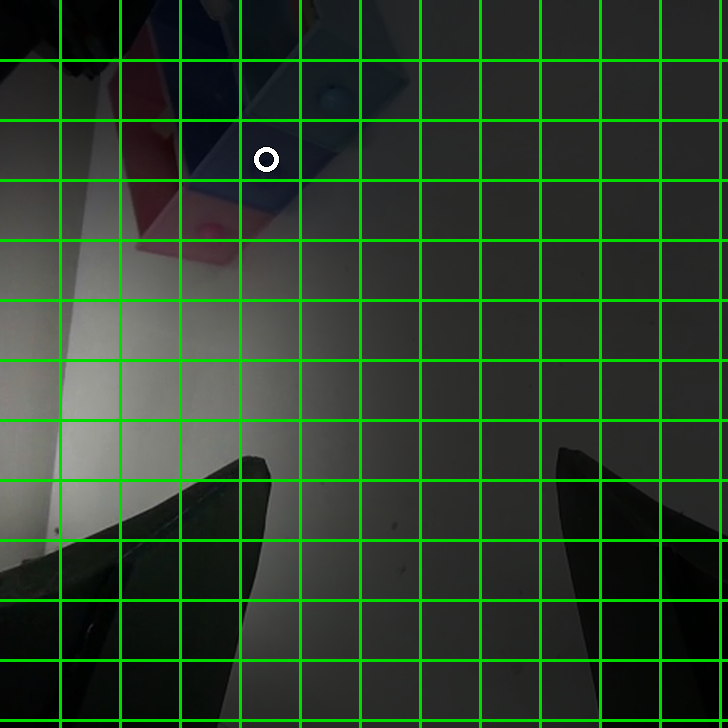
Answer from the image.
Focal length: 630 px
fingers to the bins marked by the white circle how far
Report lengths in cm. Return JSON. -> {"value_cm": 33.8}
